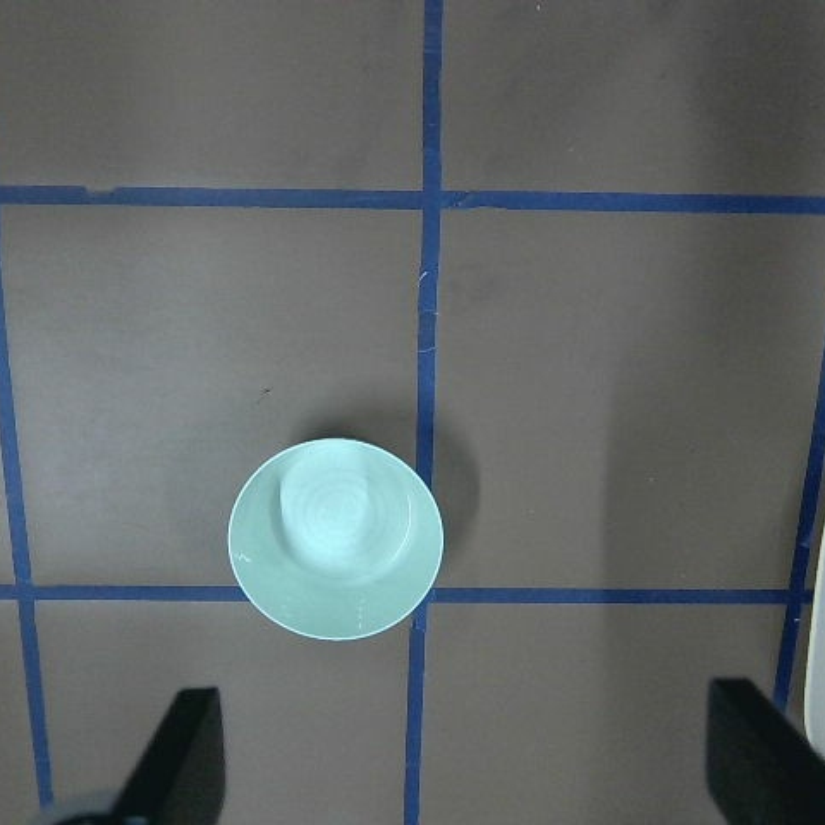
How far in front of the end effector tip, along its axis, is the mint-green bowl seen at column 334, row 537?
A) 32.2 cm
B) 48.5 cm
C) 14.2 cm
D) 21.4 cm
A)
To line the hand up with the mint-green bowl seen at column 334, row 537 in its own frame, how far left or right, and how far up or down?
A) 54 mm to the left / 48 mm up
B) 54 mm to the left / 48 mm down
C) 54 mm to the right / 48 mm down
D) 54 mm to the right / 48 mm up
B)
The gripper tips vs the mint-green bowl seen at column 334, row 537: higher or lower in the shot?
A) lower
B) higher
A)
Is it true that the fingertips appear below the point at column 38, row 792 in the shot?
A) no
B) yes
A)
